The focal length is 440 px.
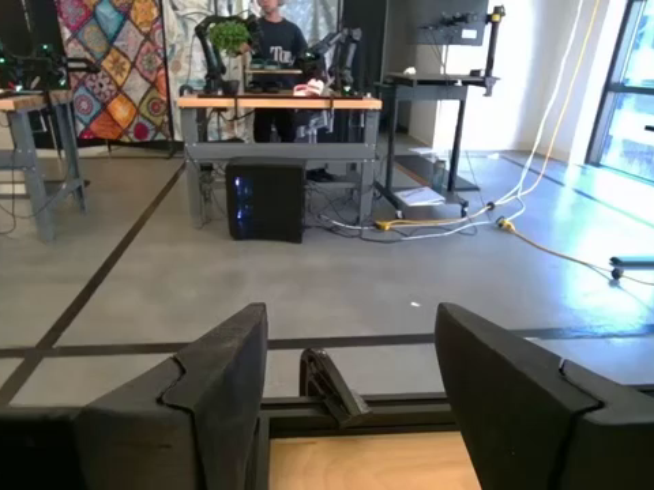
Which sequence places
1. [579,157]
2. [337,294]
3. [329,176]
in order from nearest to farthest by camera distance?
[337,294], [329,176], [579,157]

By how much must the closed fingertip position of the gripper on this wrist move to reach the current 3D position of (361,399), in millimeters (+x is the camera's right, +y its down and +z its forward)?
(18, 91, 208)

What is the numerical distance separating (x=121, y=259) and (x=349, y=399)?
2.591 metres

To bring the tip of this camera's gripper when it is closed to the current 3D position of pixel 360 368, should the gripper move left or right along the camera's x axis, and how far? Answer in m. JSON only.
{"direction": "right", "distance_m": 0.124}

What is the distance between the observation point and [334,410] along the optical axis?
30.7cm

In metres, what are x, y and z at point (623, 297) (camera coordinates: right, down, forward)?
(1.580, 0.281, 2.386)

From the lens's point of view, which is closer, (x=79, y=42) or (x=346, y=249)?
(x=346, y=249)

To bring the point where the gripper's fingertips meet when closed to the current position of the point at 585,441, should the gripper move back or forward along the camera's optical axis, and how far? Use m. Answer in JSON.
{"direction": "back", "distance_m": 0.054}

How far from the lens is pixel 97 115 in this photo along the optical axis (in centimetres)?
508.3

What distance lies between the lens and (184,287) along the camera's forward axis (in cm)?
228.9

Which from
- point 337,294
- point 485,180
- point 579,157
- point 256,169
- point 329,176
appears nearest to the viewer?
point 337,294

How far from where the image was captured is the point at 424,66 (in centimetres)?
343.8

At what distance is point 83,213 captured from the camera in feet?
10.816

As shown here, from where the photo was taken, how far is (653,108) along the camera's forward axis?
4.464 meters

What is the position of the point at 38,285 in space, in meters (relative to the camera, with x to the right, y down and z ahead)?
(-1.534, 0.214, 2.274)

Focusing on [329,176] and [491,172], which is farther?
[491,172]

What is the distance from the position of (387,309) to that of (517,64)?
13.495ft

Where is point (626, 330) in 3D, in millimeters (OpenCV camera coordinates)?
(1397, 399, 2088)

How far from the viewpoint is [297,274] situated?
8.129 feet

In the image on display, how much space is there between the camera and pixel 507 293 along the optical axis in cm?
237.1

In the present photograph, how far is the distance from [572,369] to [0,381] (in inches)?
80.25

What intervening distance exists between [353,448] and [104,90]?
18.630 feet

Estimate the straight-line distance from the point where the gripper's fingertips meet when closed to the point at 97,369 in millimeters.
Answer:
1863

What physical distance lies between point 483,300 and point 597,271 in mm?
908

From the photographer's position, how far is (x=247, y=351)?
3.28 inches

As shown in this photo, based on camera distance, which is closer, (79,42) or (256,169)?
(256,169)

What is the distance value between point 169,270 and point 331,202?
4.671ft
